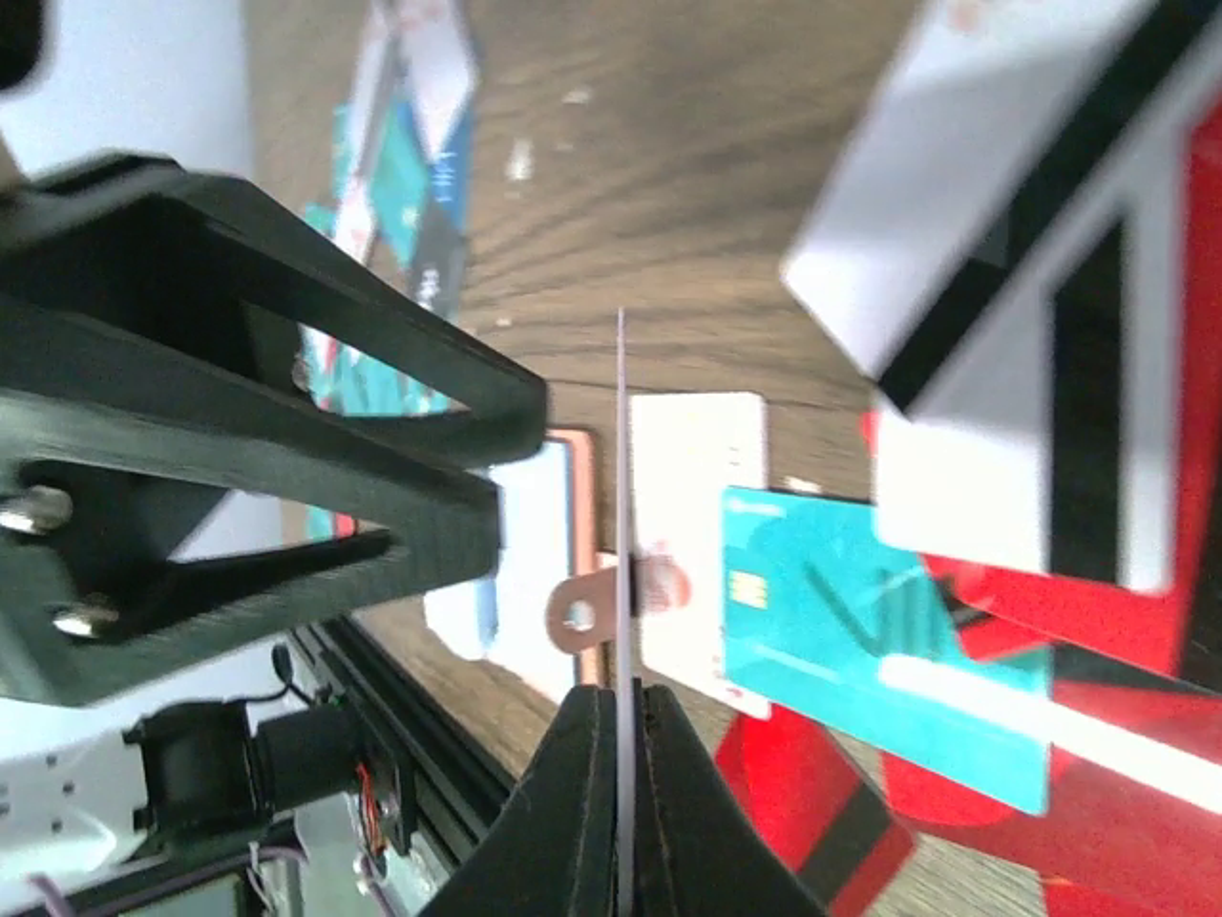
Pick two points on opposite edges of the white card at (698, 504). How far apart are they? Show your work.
Physical size ≈ 8.6 cm
Edges: (697, 394), (702, 692)
Size in pixels = √((702 - 697)² + (692 - 394)²) = 298 px
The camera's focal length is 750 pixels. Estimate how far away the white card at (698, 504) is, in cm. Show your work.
Distance = focal length × physical size / size in pixels = 750 × 8.6 / 298 = 21.6 cm
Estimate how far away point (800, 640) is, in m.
0.181
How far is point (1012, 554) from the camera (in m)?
0.132
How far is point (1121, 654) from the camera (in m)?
0.119
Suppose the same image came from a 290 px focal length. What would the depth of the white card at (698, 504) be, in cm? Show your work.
Distance = focal length × physical size / size in pixels = 290 × 8.6 / 298 = 8.4 cm
